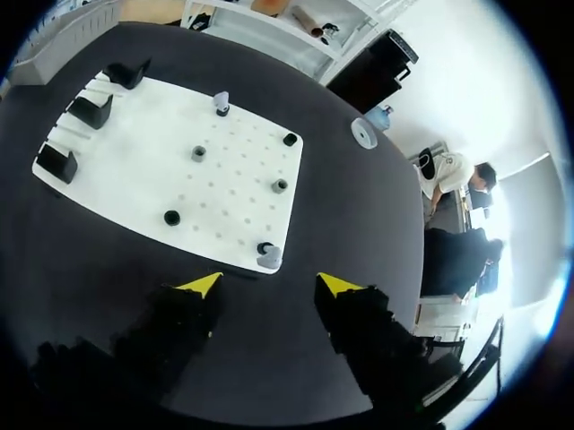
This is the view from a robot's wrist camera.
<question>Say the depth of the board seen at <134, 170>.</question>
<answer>12.7 cm</answer>
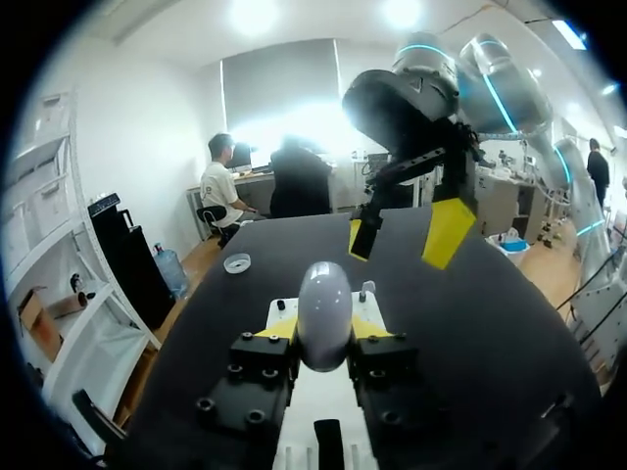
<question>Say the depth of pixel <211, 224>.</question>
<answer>155.5 cm</answer>
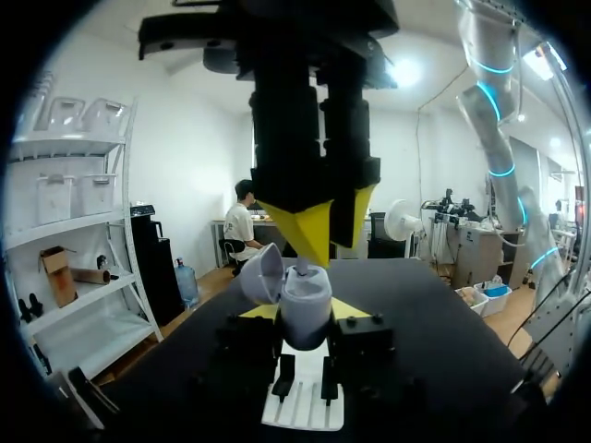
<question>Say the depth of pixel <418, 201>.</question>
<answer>261.7 cm</answer>
